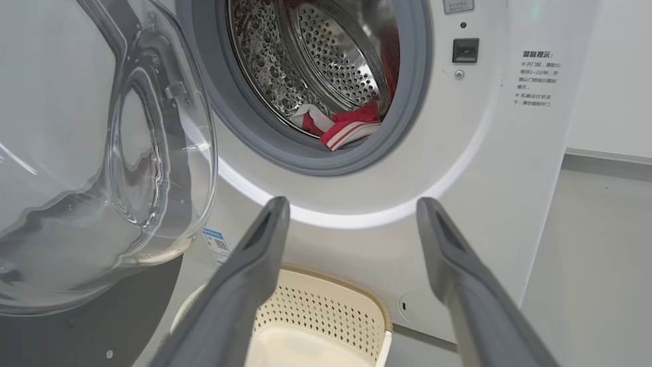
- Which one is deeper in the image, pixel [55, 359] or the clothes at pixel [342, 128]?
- the clothes at pixel [342, 128]
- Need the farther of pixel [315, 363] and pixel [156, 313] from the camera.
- pixel [315, 363]
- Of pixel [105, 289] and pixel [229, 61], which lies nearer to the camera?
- pixel [105, 289]
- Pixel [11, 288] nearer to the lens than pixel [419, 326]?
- yes
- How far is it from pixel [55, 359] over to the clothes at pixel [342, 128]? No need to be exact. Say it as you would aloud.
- four hundred millimetres
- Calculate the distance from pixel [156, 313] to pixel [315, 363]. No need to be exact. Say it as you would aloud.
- two hundred ninety-seven millimetres
